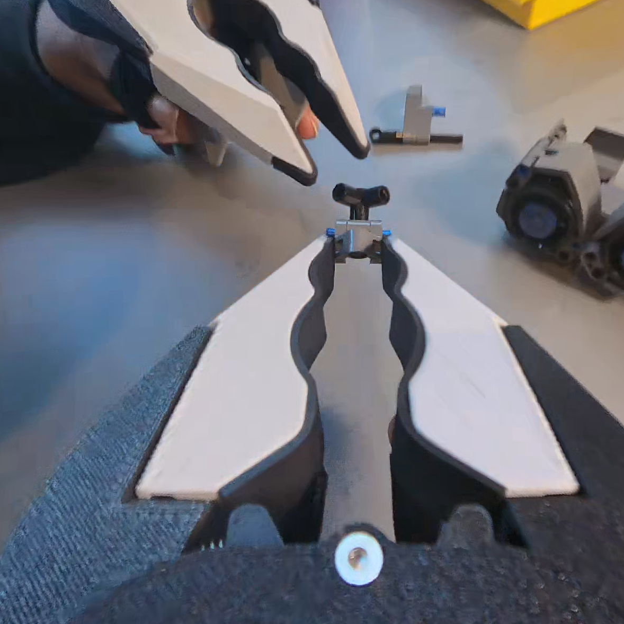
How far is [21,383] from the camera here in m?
0.22

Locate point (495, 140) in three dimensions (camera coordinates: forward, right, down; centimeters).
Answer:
(23.0, 10.9, -10.1)

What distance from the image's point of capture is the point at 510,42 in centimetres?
26.8

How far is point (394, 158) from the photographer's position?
0.787 feet

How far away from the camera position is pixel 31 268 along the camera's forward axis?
257 millimetres

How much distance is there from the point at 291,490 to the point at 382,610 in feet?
0.09

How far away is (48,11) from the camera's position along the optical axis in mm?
214

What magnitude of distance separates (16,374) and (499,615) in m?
0.24

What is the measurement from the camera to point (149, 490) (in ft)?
0.23

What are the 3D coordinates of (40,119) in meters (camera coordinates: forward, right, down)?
(0.268, -0.156, -0.116)

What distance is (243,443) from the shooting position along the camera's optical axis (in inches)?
2.88

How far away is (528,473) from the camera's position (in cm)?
6.3

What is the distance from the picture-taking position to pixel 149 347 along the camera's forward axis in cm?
21.7

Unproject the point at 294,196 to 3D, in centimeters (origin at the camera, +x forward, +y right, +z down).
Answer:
(24.2, -0.7, -6.7)
